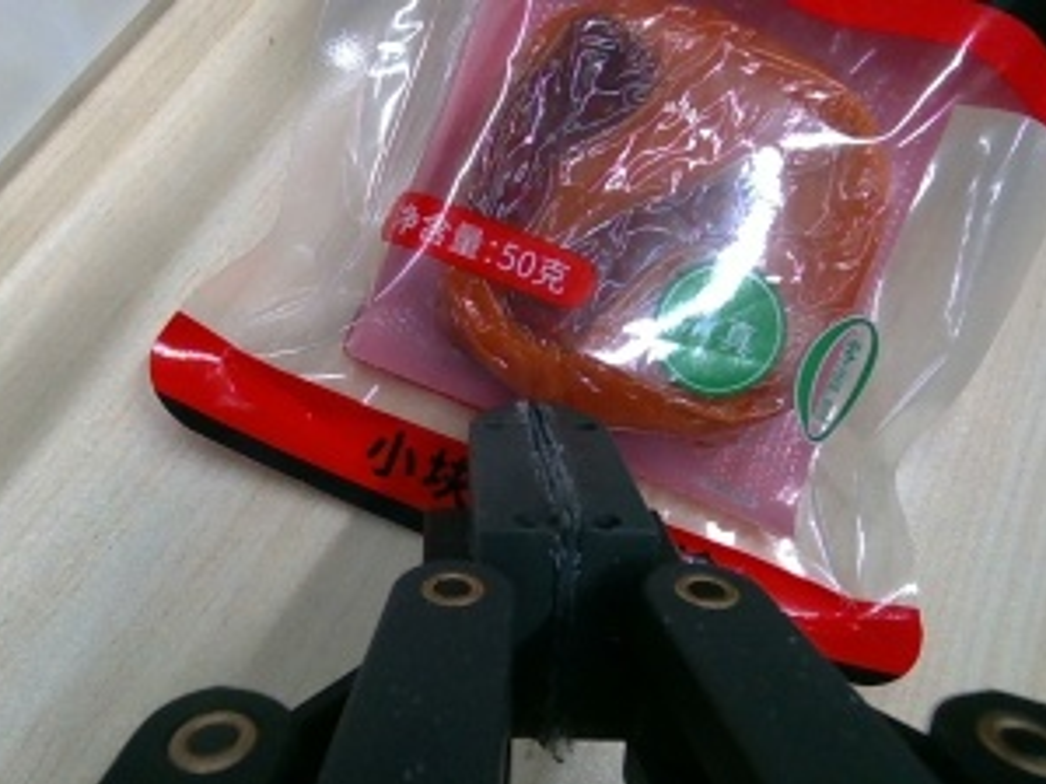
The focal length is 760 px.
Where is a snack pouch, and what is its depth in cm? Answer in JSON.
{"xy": [659, 215], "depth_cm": 9.9}
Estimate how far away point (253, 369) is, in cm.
11.2
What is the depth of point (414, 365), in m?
0.101
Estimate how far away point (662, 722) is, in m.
0.066
